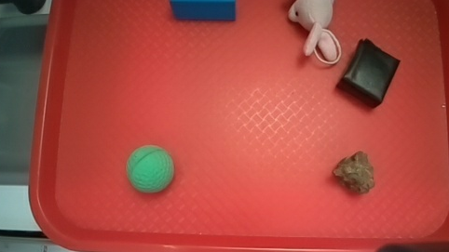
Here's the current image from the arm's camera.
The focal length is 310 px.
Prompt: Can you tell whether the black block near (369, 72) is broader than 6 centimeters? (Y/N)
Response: N.

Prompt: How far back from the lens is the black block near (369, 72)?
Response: Its depth is about 27.4 centimeters.

